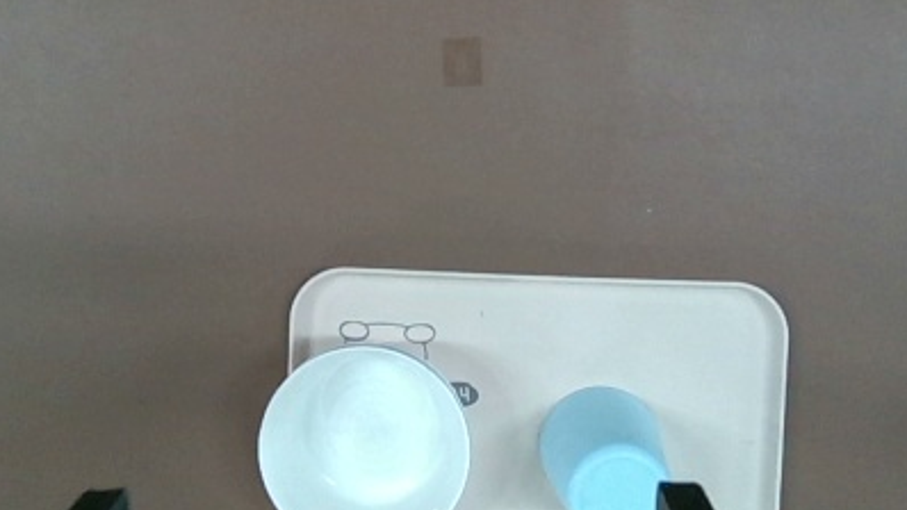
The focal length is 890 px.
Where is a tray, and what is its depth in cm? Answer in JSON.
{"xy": [721, 367], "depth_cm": 54.6}
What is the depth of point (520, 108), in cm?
54.5
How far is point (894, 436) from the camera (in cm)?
54.8
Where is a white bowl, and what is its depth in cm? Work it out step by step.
Location: (368, 449)
Edges: (258, 450), (468, 450)
Size in the image = 468 - 258 = 210 px
True size ≈ 11.7 cm
Depth = focal length * true size / size in the image = 890 * 11.7 / 210 = 49.6 cm
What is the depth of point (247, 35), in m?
0.545
